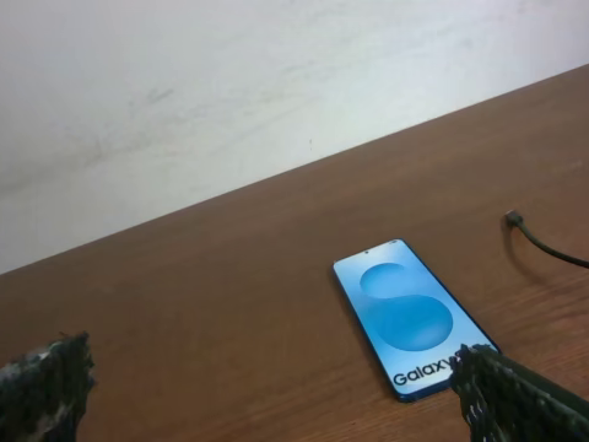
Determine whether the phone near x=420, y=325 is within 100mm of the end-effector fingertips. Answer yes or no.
no
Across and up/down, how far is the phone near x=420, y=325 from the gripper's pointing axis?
right: 105mm and down: 128mm
